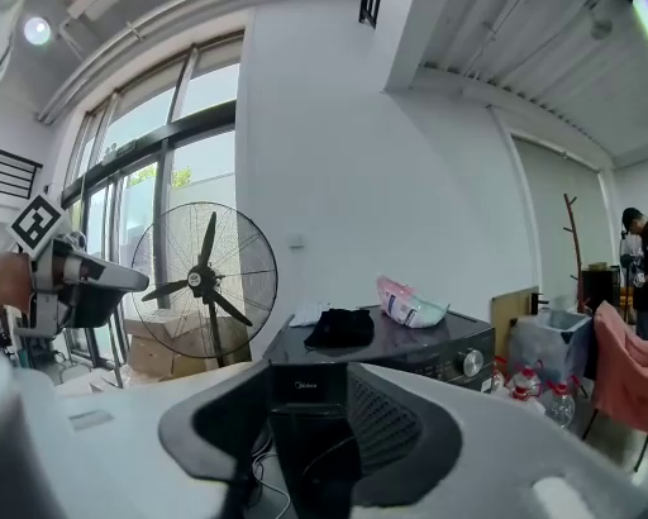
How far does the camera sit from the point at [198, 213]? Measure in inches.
32.4
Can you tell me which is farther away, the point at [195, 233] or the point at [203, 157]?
point at [203, 157]
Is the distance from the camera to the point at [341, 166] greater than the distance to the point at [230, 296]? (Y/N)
Y.
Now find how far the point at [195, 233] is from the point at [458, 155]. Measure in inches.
70.5
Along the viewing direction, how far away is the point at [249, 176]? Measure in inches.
45.2
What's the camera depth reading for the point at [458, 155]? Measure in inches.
46.9
